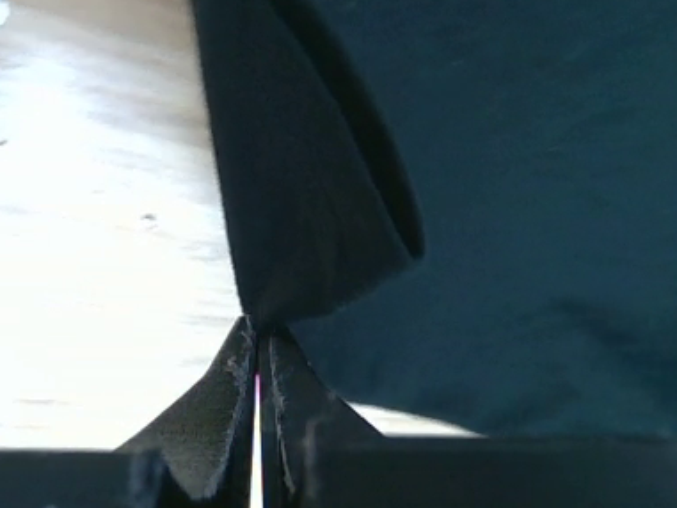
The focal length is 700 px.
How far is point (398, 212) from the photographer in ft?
0.853

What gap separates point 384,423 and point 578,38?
19.2 cm

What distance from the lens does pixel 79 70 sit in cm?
18.4

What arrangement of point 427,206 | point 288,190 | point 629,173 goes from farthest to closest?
point 629,173 > point 427,206 > point 288,190

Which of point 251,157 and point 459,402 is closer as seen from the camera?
point 251,157

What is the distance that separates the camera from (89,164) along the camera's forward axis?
0.662 feet

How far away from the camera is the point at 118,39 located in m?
0.184

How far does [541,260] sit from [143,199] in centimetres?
17.4

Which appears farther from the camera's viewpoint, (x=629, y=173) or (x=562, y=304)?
(x=562, y=304)

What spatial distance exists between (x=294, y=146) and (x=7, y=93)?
0.277 feet

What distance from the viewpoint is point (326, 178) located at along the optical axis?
230 mm

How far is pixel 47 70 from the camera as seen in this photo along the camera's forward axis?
0.181 meters

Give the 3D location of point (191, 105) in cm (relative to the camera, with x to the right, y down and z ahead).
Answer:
(-4.4, -4.4, 20.3)

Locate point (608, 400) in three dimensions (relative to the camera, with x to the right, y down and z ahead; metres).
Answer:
(0.142, 0.077, 0.381)

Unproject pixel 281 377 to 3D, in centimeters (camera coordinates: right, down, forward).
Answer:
(-0.9, 1.9, 11.0)

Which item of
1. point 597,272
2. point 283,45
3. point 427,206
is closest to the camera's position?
point 283,45

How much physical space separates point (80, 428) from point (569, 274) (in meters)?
0.218

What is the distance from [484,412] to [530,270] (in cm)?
8.6

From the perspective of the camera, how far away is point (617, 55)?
24.8 cm

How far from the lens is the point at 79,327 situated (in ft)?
0.777

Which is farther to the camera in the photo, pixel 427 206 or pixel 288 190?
pixel 427 206

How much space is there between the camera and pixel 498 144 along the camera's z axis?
10.18 inches

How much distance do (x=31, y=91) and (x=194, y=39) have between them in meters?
0.047
